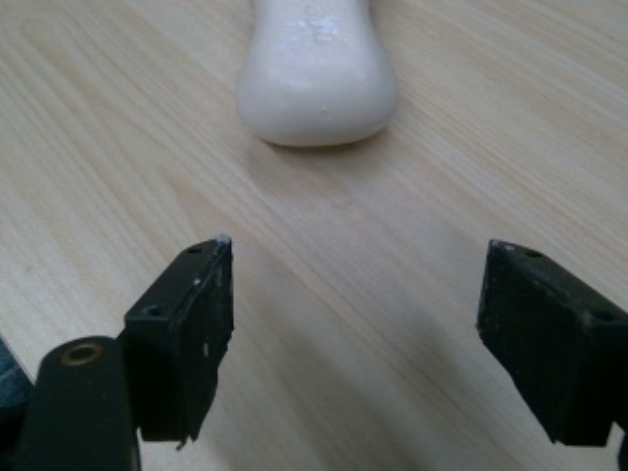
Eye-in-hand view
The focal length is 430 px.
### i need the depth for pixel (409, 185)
About 139 mm.

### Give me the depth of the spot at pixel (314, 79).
About 124 mm.

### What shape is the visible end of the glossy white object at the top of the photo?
It is smooth and rounded, flaring out wider than the part above it.

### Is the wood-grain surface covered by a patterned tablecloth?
No, it is bare.

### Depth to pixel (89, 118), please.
About 154 mm.

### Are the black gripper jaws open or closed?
Open

